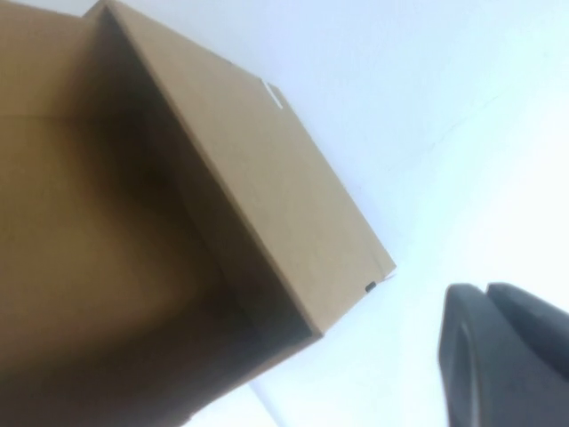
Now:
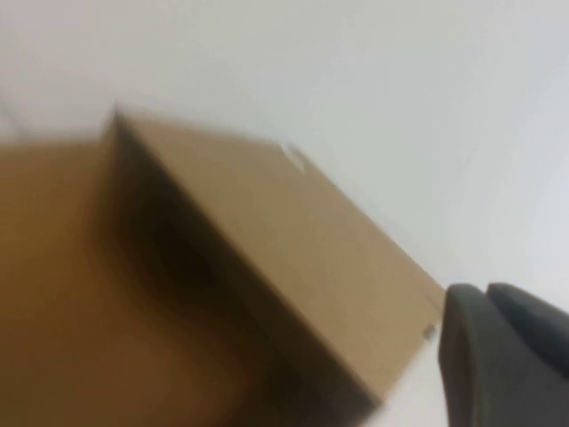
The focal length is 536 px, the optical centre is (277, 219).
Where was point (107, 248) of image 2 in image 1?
[63, 142]
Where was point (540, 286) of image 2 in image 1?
[479, 272]
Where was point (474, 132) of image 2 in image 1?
[455, 111]
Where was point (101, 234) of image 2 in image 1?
[61, 125]
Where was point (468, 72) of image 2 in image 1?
[466, 49]
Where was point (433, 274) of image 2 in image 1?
[382, 241]
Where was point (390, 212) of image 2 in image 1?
[356, 172]
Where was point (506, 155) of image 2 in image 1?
[480, 139]
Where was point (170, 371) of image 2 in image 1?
[109, 280]
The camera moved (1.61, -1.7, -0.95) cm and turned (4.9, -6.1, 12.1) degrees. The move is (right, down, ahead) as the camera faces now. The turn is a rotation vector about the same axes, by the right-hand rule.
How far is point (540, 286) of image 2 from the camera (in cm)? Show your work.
Match in image 1: (479, 272)
Lens distortion: small
Corrected for the turn = (479, 272) rotated by (-4.9, 6.1, -12.1) degrees = (561, 270)
Shift in x = 561 - 540 = 21 px
Pixels from centre = 561 - 277 = 284 px
Depth = (focal length * move right - pixels from centre * move ahead) / shift = (536 * 1.61 - 284 * (-0.95)) / 21 = (862.96 - (-269.8)) / 21 = 1132.76 / 21 = 53.9 cm
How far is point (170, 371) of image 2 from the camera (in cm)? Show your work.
Match in image 1: (109, 280)
Lens distortion: small
Corrected for the turn = (109, 280) rotated by (-4.9, 6.1, -12.1) degrees = (188, 352)
Shift in y = 352 - 371 = -19 px
Pixels from centre = 352 - 219 = 133 px
Depth = (focal length * move down - pixels from centre * move ahead) / shift = (536 * (-1.7) - 133 * (-0.95)) / (-19) = (-911.2 - (-126.35)) / (-19) = -784.85 / (-19) = 41.3 cm
